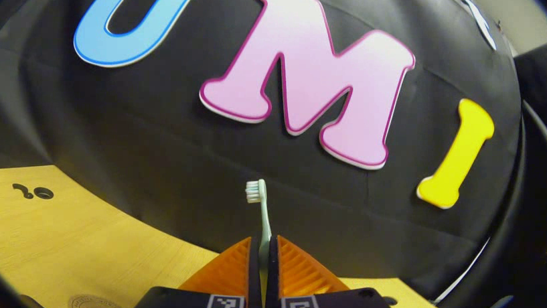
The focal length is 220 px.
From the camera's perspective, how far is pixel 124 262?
259 mm

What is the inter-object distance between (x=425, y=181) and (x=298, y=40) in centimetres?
44.1

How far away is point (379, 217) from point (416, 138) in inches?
8.22

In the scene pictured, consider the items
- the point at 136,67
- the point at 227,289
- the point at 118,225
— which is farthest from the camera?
the point at 118,225

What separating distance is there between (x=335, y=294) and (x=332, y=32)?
42.9 centimetres

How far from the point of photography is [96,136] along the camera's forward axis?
0.333m

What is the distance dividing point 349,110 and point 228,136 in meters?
0.219

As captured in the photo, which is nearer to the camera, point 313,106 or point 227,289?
point 227,289

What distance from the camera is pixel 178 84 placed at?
1.064 feet

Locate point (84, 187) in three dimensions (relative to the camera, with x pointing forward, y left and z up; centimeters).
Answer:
(37.3, 46.7, -10.1)

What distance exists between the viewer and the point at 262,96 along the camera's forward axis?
34.3cm

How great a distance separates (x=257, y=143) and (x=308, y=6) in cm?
32.2

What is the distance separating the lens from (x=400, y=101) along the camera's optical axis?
0.370m

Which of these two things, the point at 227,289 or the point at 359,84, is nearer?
the point at 227,289

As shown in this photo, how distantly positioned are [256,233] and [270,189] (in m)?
0.114

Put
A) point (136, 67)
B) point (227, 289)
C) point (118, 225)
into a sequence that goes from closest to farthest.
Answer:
point (227, 289)
point (136, 67)
point (118, 225)

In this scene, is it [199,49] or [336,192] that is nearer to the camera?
[199,49]

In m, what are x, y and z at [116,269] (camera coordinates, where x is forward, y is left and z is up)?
(0.228, 0.253, -0.219)

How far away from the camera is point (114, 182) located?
14.32 inches

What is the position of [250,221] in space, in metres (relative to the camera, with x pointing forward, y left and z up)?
(0.392, 0.044, -0.149)

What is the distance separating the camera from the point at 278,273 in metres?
0.092

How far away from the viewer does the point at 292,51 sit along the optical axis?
1.090 feet

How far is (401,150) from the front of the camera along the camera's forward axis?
38.7 centimetres
